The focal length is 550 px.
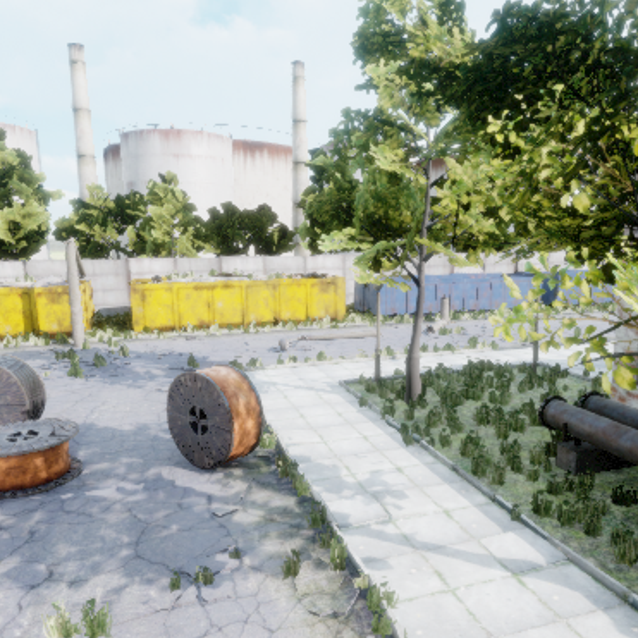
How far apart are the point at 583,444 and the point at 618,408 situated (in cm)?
102

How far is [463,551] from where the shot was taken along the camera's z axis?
8.17 metres

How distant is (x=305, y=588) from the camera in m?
7.35

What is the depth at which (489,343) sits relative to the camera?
24.8m

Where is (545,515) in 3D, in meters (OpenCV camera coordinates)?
(3.90, 3.36, 9.10)

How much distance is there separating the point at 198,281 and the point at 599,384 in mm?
21268

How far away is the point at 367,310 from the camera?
3374 centimetres

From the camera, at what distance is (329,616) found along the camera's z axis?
682 cm

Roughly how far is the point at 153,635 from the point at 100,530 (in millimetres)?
3090

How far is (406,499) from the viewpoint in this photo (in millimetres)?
9855

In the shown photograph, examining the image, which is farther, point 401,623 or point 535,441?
point 535,441

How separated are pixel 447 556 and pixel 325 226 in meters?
33.8

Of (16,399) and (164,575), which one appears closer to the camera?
(164,575)

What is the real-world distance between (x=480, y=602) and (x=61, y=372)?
1823 cm

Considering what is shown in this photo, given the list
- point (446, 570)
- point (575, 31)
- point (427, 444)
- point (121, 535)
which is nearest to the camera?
point (575, 31)

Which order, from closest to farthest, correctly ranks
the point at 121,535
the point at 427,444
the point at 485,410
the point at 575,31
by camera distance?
1. the point at 575,31
2. the point at 121,535
3. the point at 427,444
4. the point at 485,410

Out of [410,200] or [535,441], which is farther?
[410,200]

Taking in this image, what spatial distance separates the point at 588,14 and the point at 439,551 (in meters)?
7.09

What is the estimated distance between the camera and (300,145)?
67082 mm

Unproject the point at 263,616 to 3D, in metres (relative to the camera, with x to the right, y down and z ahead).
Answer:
(-0.69, 3.79, 6.87)

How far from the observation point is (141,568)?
8021 millimetres

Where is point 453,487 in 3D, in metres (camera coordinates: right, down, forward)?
(2.60, 3.26, 10.35)

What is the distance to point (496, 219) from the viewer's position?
14.5 m
